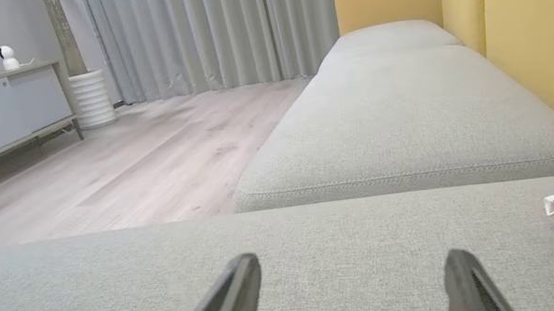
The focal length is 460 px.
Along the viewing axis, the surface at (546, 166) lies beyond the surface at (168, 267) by 0.17 metres.
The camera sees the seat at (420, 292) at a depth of 0.29 metres.
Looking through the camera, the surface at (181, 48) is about 4.08 metres away.
